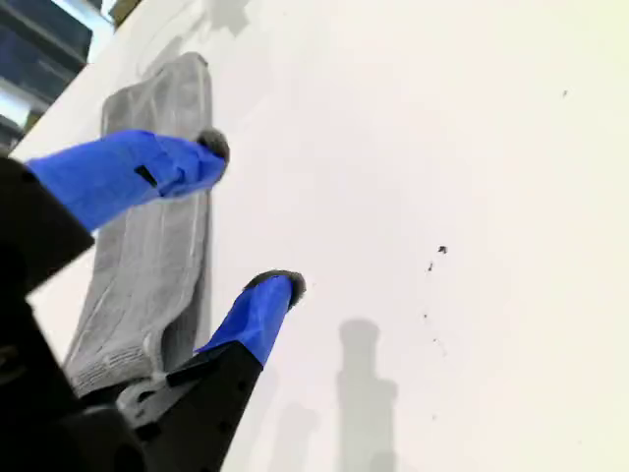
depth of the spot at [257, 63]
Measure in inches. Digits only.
12.0

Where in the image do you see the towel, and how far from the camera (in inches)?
[158, 227], 11.7 inches

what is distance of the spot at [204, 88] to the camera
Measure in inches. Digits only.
12.7

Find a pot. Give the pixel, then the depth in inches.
not in this picture

